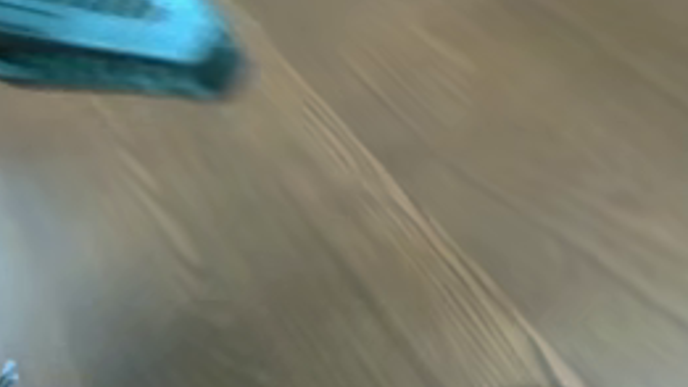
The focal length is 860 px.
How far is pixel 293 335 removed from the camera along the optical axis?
0.654m

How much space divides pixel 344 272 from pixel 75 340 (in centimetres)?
22.5

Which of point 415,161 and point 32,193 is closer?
point 415,161

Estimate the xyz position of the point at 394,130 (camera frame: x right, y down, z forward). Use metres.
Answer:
(0.044, -0.055, 0.730)

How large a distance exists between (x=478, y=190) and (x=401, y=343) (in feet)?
0.439

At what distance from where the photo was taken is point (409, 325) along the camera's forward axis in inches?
24.68

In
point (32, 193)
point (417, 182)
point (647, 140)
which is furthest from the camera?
point (32, 193)

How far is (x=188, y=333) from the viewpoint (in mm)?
685

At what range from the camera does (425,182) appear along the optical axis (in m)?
0.690

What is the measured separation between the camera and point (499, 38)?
748mm

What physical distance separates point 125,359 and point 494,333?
28.7cm

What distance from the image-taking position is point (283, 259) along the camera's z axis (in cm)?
69.5

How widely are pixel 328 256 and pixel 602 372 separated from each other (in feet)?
0.744

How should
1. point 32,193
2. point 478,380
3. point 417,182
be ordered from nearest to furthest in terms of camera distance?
point 478,380
point 417,182
point 32,193

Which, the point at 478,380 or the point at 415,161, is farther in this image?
the point at 415,161

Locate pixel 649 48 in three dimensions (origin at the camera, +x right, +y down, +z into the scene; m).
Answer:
(0.257, -0.121, 0.691)

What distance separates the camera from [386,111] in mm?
743

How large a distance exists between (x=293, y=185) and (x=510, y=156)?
183 mm

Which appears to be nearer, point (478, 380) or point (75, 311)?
point (478, 380)

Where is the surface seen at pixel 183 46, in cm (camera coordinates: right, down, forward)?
(-4.0, -3.7, 21.6)

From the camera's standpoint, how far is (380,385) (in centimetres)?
61.0

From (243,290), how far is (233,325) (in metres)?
0.028

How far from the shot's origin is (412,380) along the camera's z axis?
0.605m
